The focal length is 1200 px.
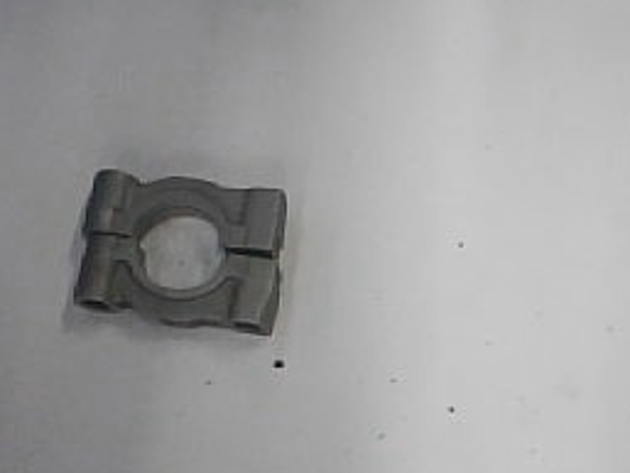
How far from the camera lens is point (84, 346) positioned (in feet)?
1.10

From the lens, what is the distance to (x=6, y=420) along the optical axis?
1.079ft

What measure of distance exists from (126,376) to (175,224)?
0.147 feet

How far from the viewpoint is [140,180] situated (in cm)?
35.4

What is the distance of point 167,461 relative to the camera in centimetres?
32.1

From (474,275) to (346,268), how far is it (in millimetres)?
36

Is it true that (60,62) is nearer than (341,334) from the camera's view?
No

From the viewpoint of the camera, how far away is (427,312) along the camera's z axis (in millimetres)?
331

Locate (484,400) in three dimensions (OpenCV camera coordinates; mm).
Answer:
(45, 44, 320)

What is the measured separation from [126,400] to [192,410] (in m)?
0.02

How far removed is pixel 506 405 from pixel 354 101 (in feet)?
0.34

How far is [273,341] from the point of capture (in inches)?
13.05

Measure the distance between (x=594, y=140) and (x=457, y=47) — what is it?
0.166ft

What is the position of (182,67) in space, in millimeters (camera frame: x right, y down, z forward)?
(-39, -50, 368)

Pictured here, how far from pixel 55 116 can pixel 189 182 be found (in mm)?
49

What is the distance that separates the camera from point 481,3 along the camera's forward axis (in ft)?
1.21

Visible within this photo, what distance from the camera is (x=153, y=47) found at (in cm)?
37.1

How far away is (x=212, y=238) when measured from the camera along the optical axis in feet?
1.12

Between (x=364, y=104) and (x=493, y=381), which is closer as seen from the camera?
(x=493, y=381)

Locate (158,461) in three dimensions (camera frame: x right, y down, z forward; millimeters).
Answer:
(-41, 60, 321)

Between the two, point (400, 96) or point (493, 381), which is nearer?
point (493, 381)
